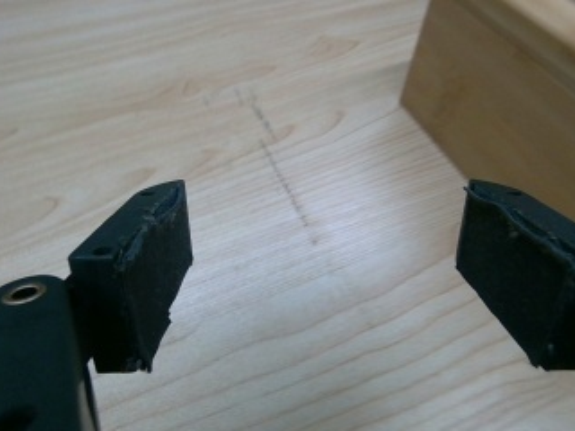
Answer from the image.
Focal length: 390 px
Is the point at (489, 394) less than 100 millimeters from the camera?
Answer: No.
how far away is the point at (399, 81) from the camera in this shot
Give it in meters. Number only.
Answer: 0.256
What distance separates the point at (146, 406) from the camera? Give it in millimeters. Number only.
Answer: 149
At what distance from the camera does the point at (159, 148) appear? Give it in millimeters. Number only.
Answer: 223
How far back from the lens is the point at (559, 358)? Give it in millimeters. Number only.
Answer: 74
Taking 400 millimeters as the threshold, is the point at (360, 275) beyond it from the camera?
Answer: No.
